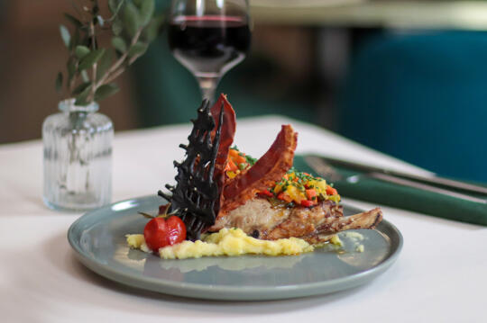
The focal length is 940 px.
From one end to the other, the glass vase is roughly 0.110 m.
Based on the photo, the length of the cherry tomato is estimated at 0.034 m.
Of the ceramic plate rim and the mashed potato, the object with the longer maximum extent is the ceramic plate rim.
